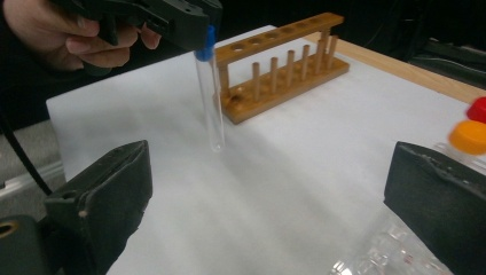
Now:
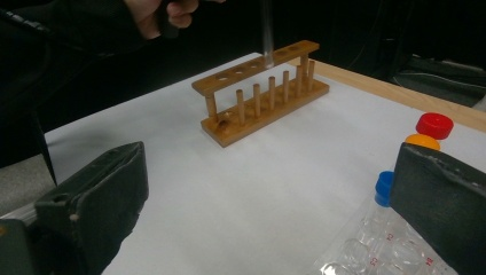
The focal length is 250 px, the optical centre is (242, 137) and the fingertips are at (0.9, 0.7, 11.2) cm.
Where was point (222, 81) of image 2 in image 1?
[238, 53]
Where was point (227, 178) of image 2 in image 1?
[239, 157]
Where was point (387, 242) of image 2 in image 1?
[415, 237]
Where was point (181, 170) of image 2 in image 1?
[190, 146]
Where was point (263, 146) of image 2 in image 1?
[277, 125]
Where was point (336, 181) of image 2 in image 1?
[356, 167]
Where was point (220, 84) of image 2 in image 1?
[235, 55]
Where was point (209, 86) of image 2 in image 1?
[222, 57]
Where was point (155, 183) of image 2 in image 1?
[163, 164]
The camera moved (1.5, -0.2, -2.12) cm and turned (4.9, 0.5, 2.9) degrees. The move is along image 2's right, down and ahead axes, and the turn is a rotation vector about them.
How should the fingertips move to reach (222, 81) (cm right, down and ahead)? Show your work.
Match in image 1: (238, 53)
Lens distortion: small
With the camera's turn undone = (238, 53) rotated by (-4.9, -0.5, -2.9) degrees = (232, 77)
Parallax in x = 232 − 222 = 10 px
Pixels from centre = 232 − 242 = -10 px
Depth = (focal length × move right − pixels from centre × move ahead) / parallax = (250 × 1.5 − (-10) × (-2.12)) / 10 = (375 − 21.2) / 10 = 353.8 / 10 = 35.4 cm
Right of the camera = (x − centre x) × depth / focal length = (222 − 242) × 35.4 / 250 = -2.8 cm
Down from the camera = (y − centre y) × depth / focal length = (81 − 137) × 35.4 / 250 = -7.9 cm
Offset = (right, down, depth) − fingertips = (-2.8, -7.9, 35.4) − (0.9, 0.7, 11.2) = (-3.7, -8.6, 24.2) cm
Is that point where the fingertips would close? no
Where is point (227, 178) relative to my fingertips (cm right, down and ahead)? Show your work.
Match in image 1: (239, 157)
Lens distortion: small
With the camera's turn undone = (239, 157) rotated by (-4.9, -0.5, -2.9) degrees = (238, 179)
Parallax in x = 238 − 227 = 11 px
Pixels from centre = 238 − 242 = -4 px
Depth = (focal length × move right − pixels from centre × move ahead) / parallax = (250 × 1.5 − (-4) × (-2.12)) / 11 = (375 − 8.48) / 11 = 366.52 / 11 = 33.3 cm
Right of the camera = (x − centre x) × depth / focal length = (227 − 242) × 33.3 / 250 = -2.0 cm
Down from the camera = (y − centre y) × depth / focal length = (178 − 137) × 33.3 / 250 = 5.5 cm
Offset = (right, down, depth) − fingertips = (-2.0, 5.5, 33.3) − (0.9, 0.7, 11.2) = (-2.9, 4.8, 22.1) cm
Is that point where the fingertips would close? no
